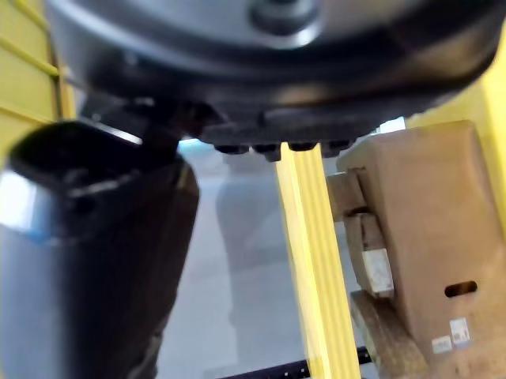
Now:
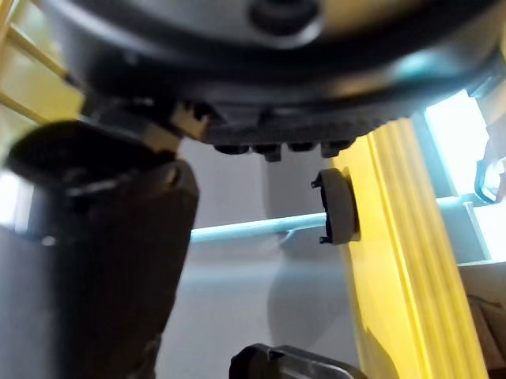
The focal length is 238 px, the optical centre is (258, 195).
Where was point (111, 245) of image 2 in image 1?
on the gripper
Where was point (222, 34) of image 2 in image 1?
moved
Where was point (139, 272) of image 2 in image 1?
on the gripper
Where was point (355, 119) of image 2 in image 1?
on the gripper
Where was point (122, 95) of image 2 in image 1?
on the gripper
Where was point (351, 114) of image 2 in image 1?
on the gripper
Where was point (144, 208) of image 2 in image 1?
on the gripper
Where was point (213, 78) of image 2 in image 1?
on the gripper
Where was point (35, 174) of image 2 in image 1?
on the gripper
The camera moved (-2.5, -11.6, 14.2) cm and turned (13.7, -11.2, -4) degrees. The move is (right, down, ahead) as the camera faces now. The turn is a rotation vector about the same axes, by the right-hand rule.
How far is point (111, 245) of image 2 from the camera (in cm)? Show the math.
Same point in image 1: it moves with the camera, so can't triangulate
Depth ≈ 4.6 cm
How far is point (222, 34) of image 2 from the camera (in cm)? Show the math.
Same point in image 1: it moved, so can't triangulate
Depth ≈ 4.4 cm
